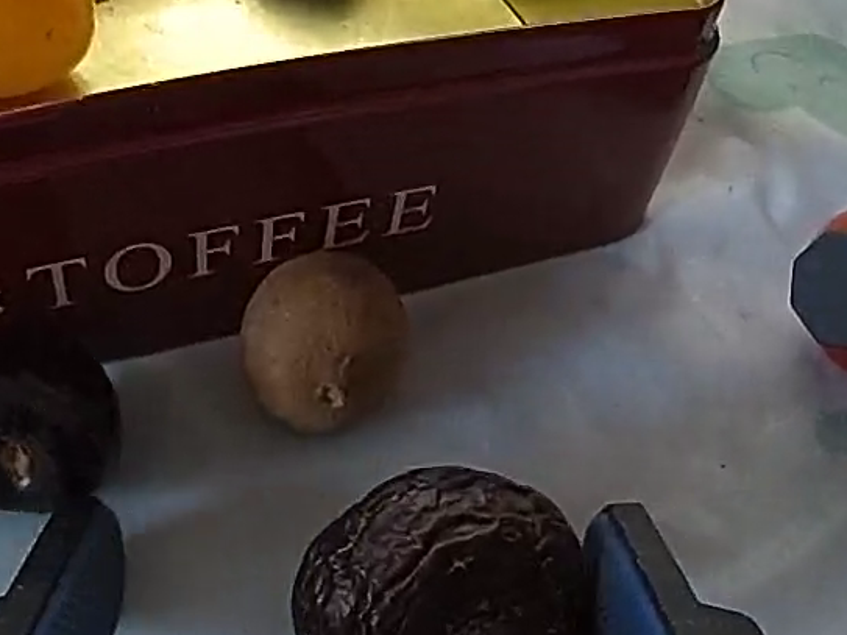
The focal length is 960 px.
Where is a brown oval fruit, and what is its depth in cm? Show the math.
Pixel: (326, 339)
Opposite edges: (285, 262), (363, 418)
Apparent size = √((363 − 285)² + (418 − 262)²) = 174 px
Actual size ≈ 2.4 cm
Distance from the camera = focal length × actual size / apparent size = 960 × 2.4 / 174 = 13.2 cm
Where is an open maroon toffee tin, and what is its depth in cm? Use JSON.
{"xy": [35, 133], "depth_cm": 10.7}
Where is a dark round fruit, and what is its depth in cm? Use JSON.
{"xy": [19, 422], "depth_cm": 11.5}
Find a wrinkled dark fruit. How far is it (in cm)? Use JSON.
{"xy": [443, 624], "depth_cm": 9.8}
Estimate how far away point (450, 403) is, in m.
0.146
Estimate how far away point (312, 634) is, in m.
0.102
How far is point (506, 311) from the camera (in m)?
0.159
